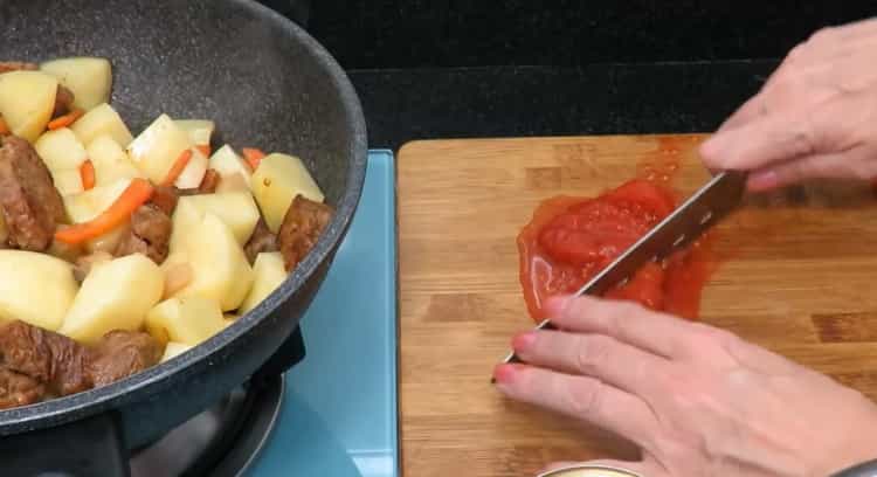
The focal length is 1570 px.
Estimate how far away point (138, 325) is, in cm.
76.6
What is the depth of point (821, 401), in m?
0.783
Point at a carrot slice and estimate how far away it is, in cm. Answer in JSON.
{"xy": [110, 214], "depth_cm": 80.7}
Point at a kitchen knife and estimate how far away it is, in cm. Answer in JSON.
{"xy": [668, 234], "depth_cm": 89.4}
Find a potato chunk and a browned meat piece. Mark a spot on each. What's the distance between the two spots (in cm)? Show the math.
Potato chunk: at (114, 298), depth ≈ 75.4 cm
Browned meat piece: at (302, 229), depth ≈ 79.5 cm
Difference in the image plane ≈ 9.3 cm
Depth difference = 79.5 - 75.4 = 4.1 cm
Distance = √(difference in the image plane² + depth difference²) = √(9.3² + 4.1²) = 10.2 cm
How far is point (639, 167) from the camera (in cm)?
97.5
